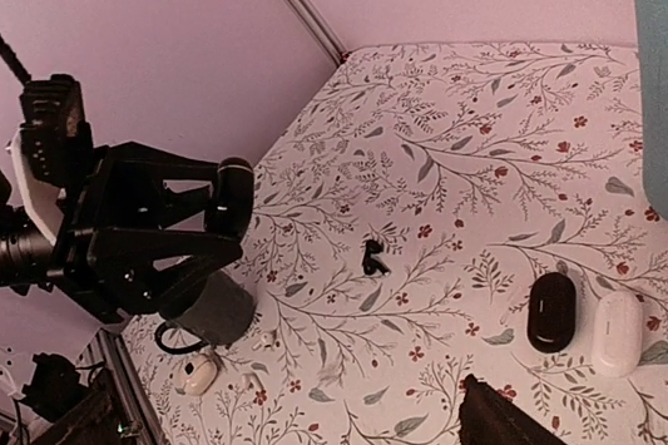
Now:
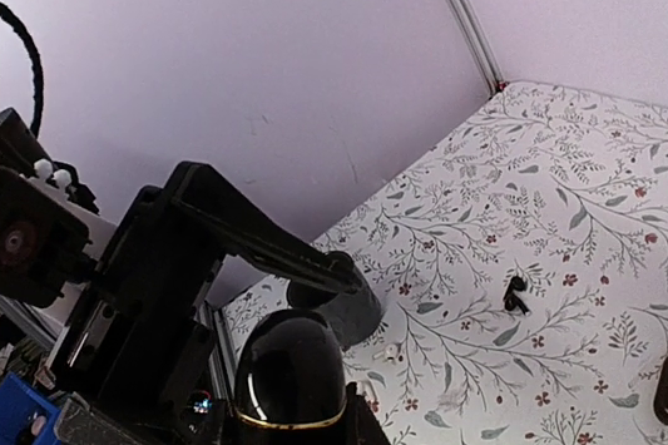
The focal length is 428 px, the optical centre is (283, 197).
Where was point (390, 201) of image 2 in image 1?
hidden
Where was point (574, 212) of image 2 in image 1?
[421, 164]
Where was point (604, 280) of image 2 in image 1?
[459, 223]
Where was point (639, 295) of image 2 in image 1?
[497, 230]
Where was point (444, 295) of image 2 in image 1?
[307, 273]
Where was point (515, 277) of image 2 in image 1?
[370, 241]
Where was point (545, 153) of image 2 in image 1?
[389, 113]
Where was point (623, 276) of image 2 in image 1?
[477, 215]
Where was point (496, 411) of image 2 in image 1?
[374, 375]
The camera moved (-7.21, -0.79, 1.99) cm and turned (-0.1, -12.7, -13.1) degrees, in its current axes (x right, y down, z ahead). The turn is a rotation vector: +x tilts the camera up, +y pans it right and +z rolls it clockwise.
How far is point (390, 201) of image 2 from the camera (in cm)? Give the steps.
In image 1: hidden, so can't triangulate
Depth by eye ≈ 68.5 cm
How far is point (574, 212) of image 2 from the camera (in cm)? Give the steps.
In image 1: (421, 164)
Lens distortion: too large to triangulate
Depth by eye ≈ 43.0 cm
